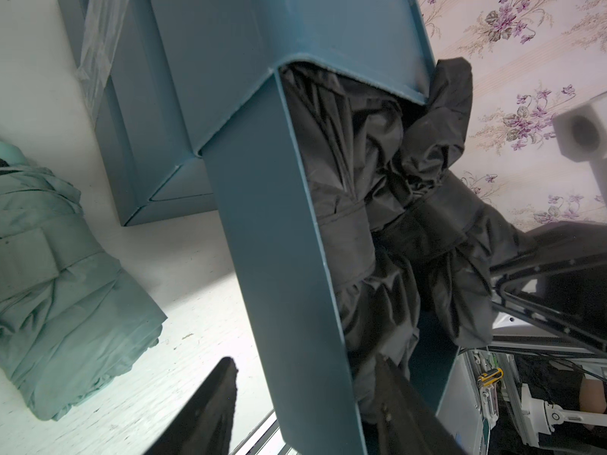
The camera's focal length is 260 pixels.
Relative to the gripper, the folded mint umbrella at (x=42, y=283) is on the left.
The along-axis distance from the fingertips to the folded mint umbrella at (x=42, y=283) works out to 5.5 cm.
